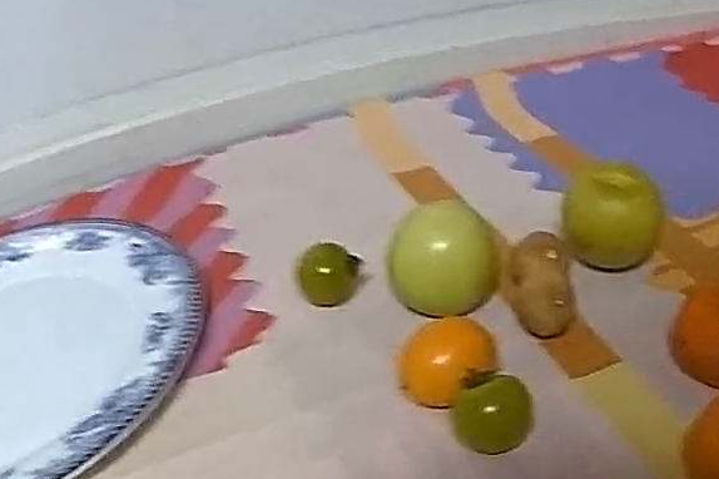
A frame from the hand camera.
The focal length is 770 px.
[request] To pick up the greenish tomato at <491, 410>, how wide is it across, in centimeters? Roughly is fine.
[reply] approximately 3 centimeters
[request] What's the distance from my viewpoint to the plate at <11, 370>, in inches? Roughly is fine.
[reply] approximately 13 inches
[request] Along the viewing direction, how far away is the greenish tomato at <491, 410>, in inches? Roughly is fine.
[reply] approximately 11 inches
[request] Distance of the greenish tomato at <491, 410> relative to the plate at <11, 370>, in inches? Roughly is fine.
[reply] approximately 9 inches
